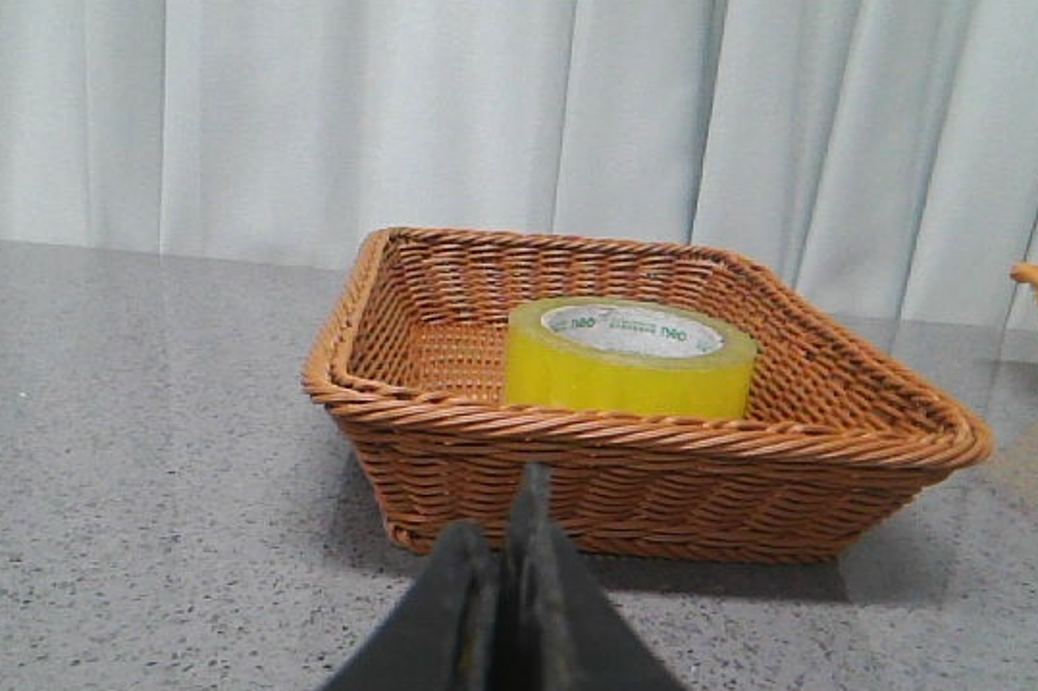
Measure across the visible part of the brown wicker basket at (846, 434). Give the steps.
Actual size ≈ 24.0 cm
Edges: (304, 386), (959, 405)
Size in the image = √((959 − 304)² + (405 − 386)²) = 655 px
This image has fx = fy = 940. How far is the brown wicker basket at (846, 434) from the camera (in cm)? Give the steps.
Depth = focal length × actual size ÷ size in the image = 940 × 24.0 ÷ 655 = 34.4 cm
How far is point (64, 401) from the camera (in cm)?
45.3
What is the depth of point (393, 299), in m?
0.535
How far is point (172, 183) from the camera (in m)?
0.757
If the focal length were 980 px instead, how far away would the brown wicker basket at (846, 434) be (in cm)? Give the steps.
Depth = focal length × actual size ÷ size in the image = 980 × 24.0 ÷ 655 = 35.9 cm
